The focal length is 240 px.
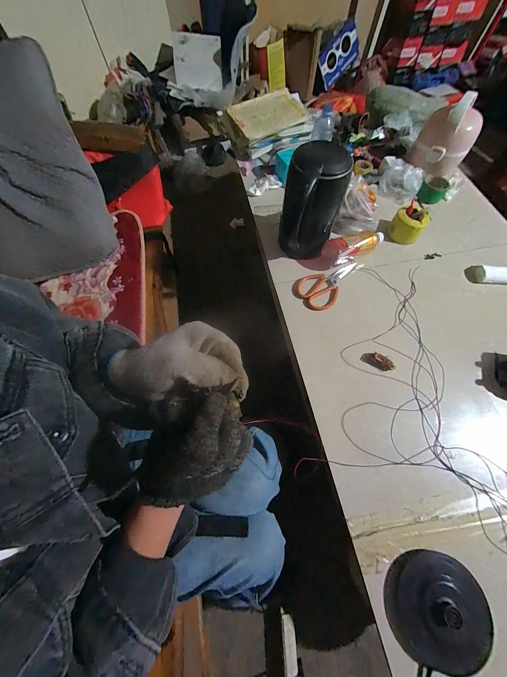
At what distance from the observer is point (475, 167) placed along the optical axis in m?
1.397

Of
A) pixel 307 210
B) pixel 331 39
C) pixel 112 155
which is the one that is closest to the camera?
pixel 307 210

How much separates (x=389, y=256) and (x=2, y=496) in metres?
0.834

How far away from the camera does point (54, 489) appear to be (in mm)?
183

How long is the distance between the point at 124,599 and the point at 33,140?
1.073 metres

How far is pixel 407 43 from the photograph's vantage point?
5.208 feet

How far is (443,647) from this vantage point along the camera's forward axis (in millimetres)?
342

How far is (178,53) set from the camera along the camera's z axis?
46.22 inches

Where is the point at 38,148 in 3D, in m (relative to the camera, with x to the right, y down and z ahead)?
(-0.638, -0.561, 0.698)

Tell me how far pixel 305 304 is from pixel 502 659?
0.666 meters

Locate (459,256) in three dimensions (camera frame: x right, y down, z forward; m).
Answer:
(0.600, -0.239, 0.686)

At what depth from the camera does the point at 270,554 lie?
15.95 inches

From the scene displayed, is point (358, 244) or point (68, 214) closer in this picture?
point (358, 244)

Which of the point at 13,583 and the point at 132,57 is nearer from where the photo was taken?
the point at 13,583

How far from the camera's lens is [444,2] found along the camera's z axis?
1496mm

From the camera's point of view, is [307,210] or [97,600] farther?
[307,210]

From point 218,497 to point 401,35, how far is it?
9.041 ft

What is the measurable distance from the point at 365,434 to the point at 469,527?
21.4cm

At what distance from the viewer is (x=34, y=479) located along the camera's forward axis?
17.5cm

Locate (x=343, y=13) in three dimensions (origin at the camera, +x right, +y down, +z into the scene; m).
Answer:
(0.645, -2.323, 1.685)

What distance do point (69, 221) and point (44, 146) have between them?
0.201 metres

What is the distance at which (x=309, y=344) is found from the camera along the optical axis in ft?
1.907

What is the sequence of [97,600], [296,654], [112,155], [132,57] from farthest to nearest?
[132,57], [112,155], [296,654], [97,600]
